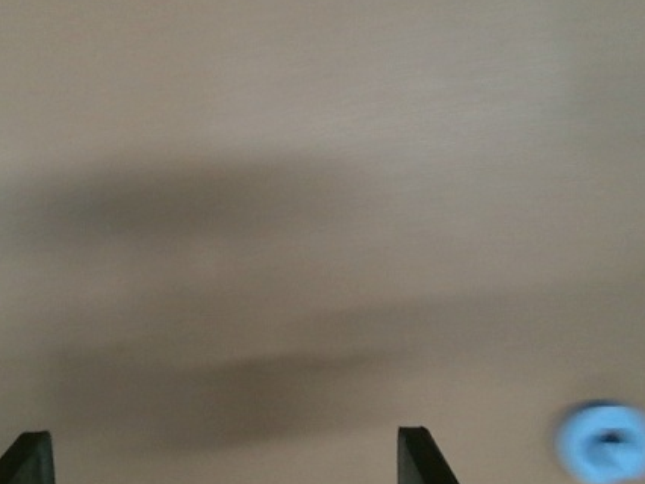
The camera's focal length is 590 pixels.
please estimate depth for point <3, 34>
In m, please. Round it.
0.21 metres from the camera.
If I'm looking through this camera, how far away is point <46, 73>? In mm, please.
212 millimetres from the camera.
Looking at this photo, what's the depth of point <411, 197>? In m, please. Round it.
Roughly 0.22 metres.
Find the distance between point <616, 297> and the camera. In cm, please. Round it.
It's about 23 centimetres away.
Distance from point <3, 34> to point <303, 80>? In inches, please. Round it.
5 inches or so.
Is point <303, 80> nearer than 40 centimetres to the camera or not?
yes
